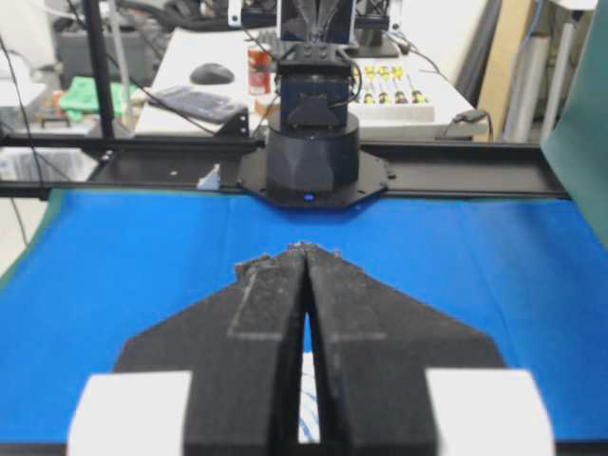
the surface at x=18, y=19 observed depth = 90.8 inches
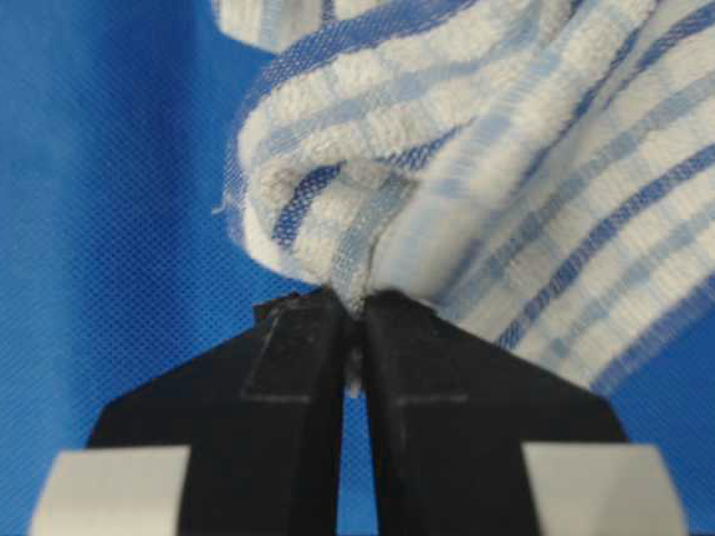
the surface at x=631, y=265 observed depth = 7.0 inches
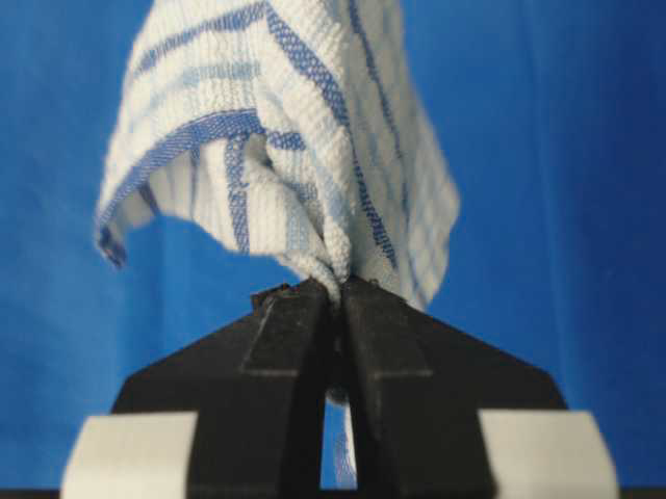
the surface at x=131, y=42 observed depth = 18.9 inches
